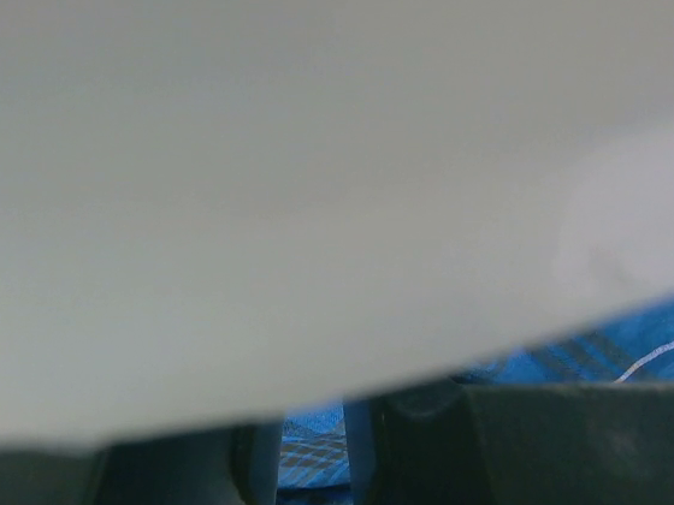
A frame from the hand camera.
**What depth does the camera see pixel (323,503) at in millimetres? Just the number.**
213

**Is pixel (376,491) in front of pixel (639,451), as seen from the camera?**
Nope

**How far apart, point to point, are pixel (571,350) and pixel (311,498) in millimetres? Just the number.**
128

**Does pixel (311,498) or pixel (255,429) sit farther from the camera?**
pixel (311,498)

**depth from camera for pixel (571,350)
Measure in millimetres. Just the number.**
188

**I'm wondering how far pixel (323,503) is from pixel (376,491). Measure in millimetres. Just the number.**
171

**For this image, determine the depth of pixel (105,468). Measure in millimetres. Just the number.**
30

